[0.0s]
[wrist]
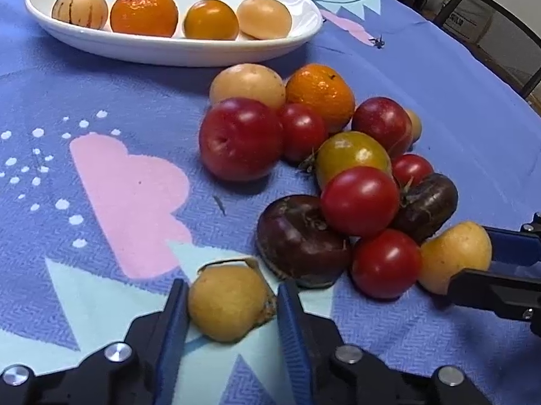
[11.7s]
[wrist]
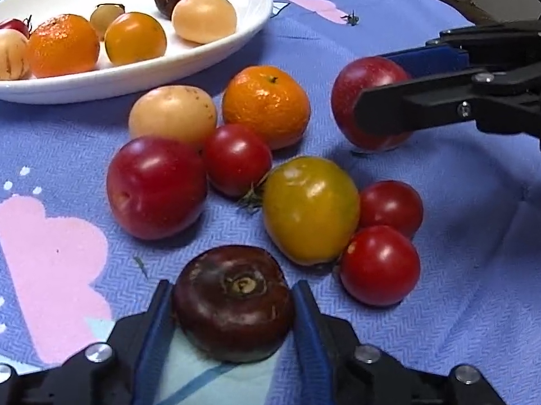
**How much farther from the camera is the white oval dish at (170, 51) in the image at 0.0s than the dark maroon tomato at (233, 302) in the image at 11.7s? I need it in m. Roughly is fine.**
0.08 m

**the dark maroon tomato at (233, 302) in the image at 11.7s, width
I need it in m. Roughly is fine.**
~0.04 m

